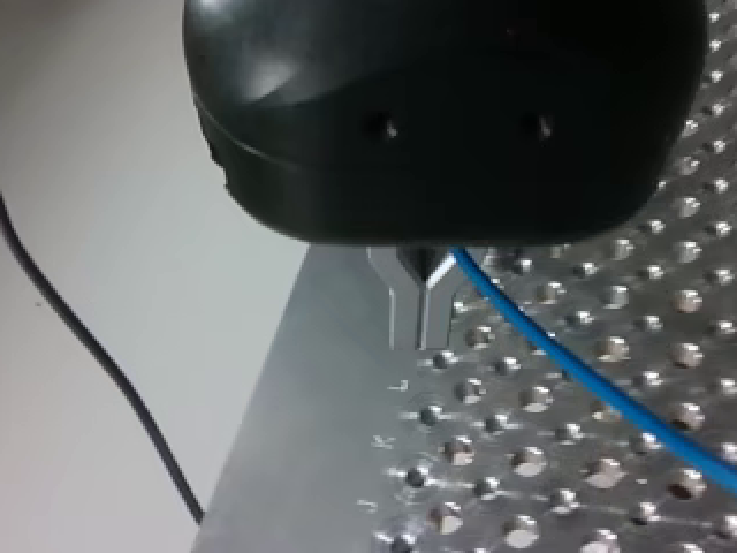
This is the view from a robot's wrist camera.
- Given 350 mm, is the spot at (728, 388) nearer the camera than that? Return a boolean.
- true
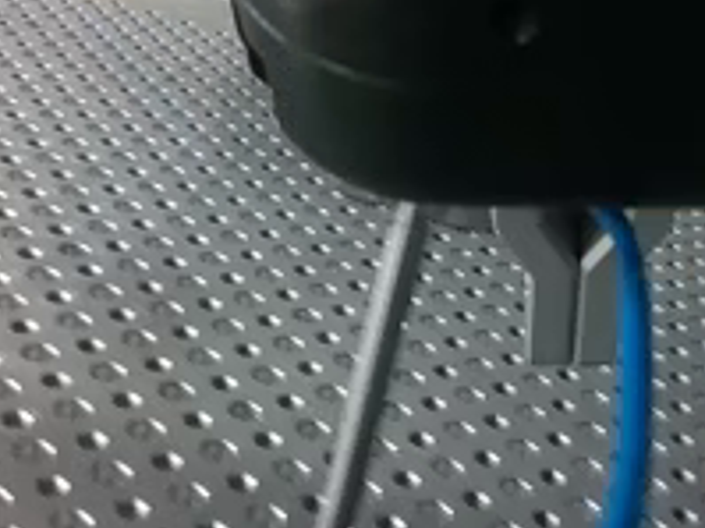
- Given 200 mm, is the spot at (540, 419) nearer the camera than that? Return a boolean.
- false
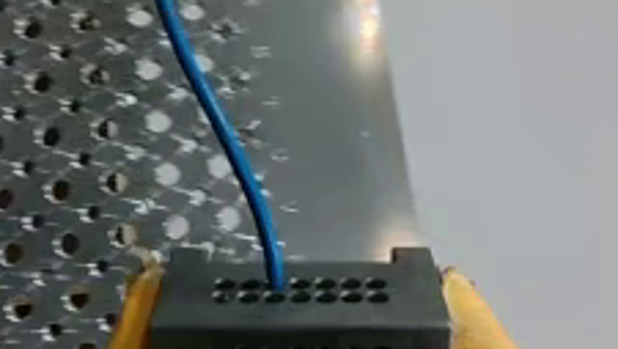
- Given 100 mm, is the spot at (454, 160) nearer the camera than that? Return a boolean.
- false
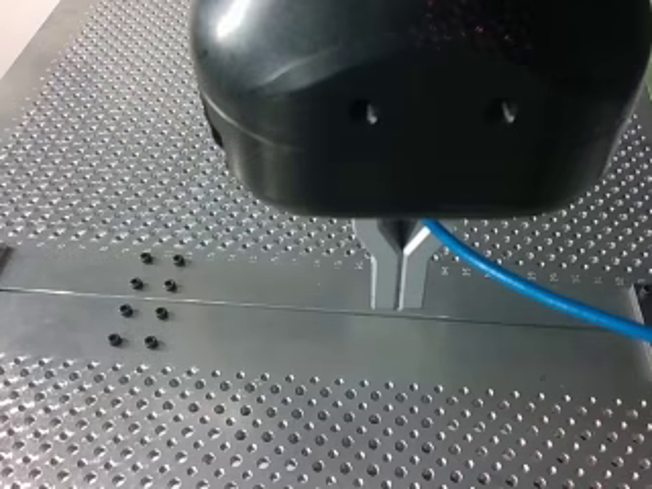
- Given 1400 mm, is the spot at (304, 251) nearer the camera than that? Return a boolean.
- true
